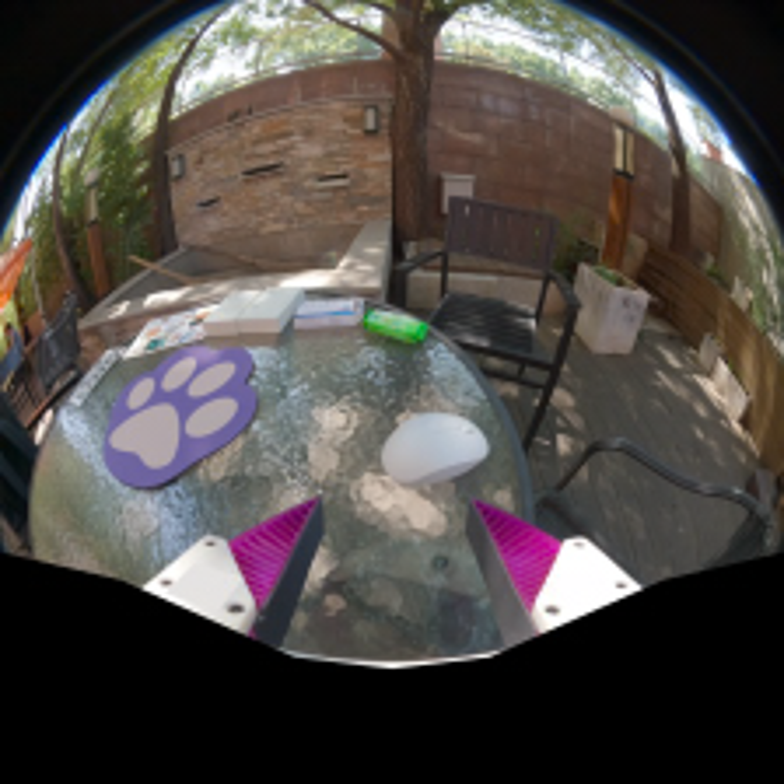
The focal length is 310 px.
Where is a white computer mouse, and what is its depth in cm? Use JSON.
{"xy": [435, 446], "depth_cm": 24.1}
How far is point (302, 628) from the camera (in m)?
0.15
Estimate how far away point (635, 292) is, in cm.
146.0
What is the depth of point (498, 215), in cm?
106.1
